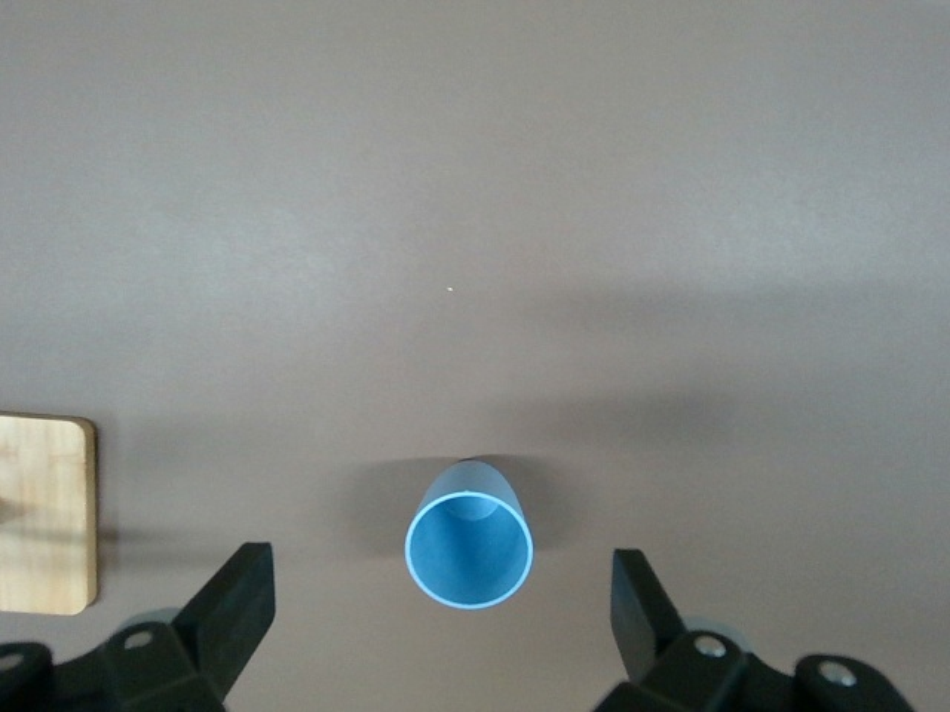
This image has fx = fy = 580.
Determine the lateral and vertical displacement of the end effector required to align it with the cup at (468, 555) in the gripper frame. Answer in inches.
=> Move 0.1 in right and 4.0 in down.
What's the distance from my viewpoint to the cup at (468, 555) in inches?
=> Looks like 16.6 in.
